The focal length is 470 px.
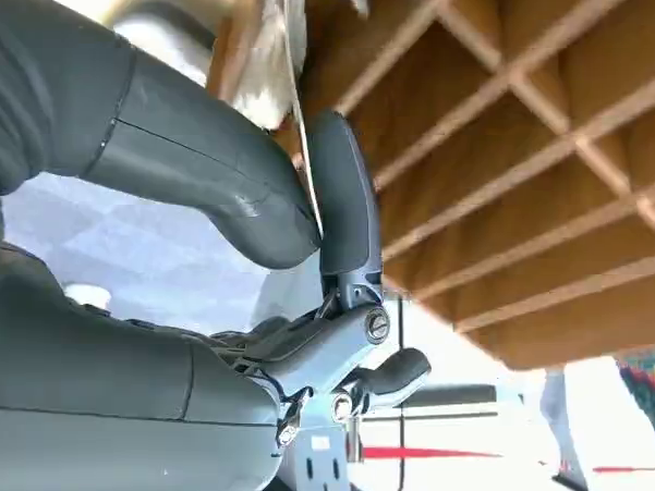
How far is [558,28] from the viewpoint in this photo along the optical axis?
0.377ft

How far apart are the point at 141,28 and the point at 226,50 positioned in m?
0.054

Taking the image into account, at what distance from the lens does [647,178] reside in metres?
0.134

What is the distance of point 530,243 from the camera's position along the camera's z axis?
170 millimetres

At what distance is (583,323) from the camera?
7.85 inches

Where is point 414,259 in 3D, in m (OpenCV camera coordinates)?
(0.039, 0.006, 0.208)

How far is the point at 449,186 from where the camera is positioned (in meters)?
0.171

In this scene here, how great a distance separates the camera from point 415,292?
20.5cm

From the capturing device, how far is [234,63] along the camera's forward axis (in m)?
0.165

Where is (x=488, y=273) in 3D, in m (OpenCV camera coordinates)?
(0.069, 0.012, 0.201)

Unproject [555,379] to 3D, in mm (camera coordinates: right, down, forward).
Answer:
(1545, 909, 3169)

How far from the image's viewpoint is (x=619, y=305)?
0.628 feet

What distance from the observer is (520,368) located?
0.216 m
